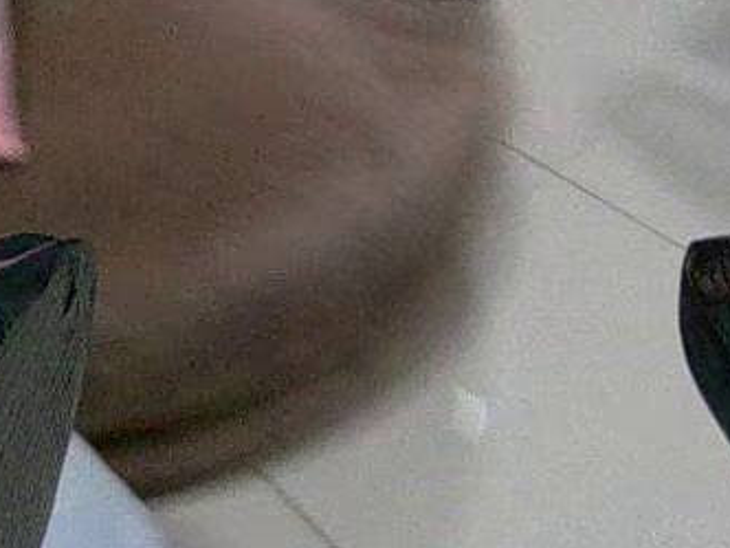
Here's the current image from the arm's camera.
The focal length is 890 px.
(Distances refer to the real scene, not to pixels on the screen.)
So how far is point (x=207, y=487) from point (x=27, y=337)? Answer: 79.3cm
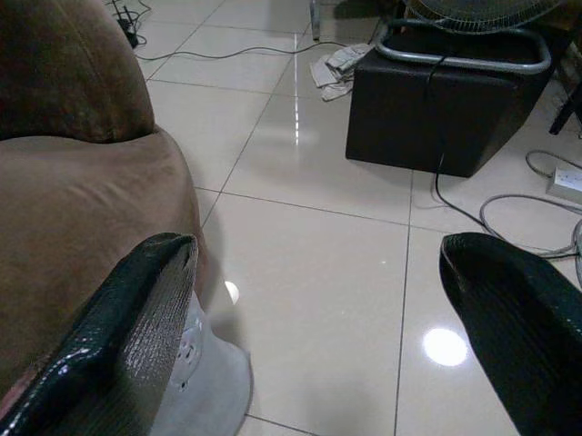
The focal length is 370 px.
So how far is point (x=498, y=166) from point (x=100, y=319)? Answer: 118.4cm
